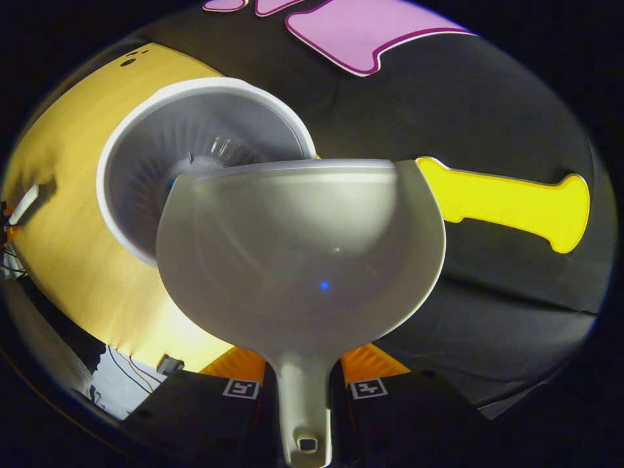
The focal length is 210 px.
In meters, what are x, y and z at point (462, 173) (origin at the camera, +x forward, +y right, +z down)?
(0.221, 0.209, -0.097)

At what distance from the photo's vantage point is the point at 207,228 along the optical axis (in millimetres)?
162

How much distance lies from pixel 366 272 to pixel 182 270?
0.458ft

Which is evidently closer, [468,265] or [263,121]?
[263,121]

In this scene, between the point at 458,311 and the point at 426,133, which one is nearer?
the point at 426,133

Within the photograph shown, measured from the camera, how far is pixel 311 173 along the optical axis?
0.17 m

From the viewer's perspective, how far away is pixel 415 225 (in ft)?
0.50

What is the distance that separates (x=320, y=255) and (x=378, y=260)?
0.156 feet

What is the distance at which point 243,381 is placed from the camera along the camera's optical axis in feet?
0.21

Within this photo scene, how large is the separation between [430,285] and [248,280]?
0.436ft

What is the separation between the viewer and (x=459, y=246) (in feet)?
1.19

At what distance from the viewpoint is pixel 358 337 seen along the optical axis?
0.351 ft

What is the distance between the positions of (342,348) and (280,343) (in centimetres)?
3.7

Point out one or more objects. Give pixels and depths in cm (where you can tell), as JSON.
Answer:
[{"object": "broom handle", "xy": [23, 205]}, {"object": "white ribbed garbage bin", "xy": [173, 143]}, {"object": "white dustpan", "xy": [303, 260], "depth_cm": 16.7}]

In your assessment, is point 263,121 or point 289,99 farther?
point 289,99

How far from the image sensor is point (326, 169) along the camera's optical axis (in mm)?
164

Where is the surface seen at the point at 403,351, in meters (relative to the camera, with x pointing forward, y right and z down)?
(0.506, 0.293, 0.414)

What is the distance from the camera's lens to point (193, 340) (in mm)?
354
